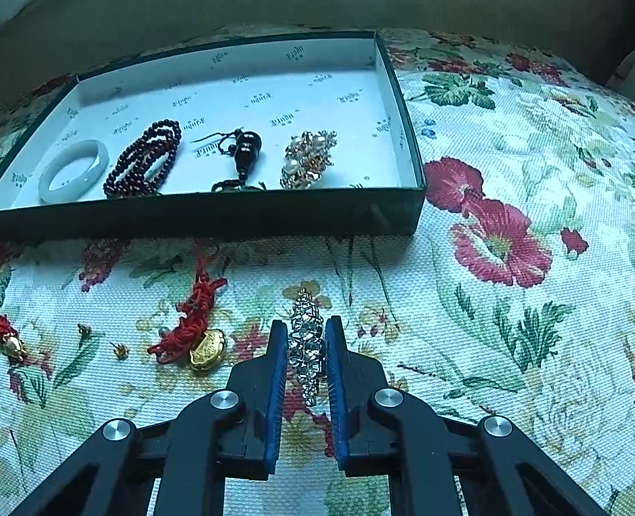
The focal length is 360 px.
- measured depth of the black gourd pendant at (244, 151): 215 mm
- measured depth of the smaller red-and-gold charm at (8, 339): 148 mm
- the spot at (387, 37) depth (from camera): 394 mm
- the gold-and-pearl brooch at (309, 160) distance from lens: 203 mm
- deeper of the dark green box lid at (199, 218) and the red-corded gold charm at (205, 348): the dark green box lid
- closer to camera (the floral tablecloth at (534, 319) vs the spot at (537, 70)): the floral tablecloth at (534, 319)
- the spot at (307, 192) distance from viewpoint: 159 mm
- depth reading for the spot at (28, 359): 150 mm
